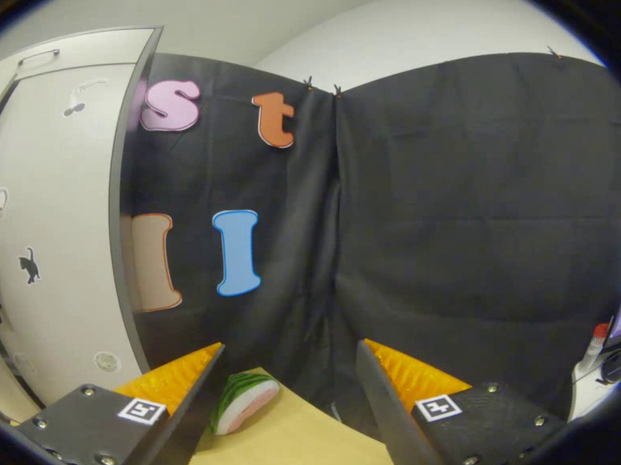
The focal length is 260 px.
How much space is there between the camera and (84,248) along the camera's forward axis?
0.753 ft

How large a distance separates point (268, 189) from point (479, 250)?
69.7 centimetres

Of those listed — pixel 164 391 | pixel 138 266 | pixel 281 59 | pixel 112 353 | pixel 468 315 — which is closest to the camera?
pixel 164 391

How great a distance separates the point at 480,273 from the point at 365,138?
27.12 inches

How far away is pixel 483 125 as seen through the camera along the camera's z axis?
618 millimetres

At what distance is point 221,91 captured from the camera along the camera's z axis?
71.1 cm

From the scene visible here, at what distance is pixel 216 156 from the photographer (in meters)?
0.704

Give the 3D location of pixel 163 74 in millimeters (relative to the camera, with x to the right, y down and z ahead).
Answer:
(-457, -590, 572)

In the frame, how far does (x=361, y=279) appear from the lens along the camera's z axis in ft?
2.958

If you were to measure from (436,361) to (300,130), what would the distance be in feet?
3.463

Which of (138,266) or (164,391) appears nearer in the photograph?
(164,391)

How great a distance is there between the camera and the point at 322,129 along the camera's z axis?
0.985 metres

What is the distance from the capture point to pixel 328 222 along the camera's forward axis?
0.965 m

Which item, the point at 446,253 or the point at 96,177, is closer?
the point at 96,177

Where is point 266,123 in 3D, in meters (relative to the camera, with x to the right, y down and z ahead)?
(-0.147, -0.441, 0.819)

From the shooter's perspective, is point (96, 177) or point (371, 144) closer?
point (96, 177)

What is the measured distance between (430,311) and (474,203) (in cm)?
40.0

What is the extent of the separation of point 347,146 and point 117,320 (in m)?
0.995

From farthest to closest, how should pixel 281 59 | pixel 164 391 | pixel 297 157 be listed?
pixel 281 59, pixel 297 157, pixel 164 391

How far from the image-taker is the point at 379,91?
887 mm

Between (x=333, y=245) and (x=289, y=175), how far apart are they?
1.119ft

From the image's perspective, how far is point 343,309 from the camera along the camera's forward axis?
939 millimetres

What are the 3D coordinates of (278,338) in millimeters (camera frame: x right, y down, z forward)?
(-109, 433, 840)
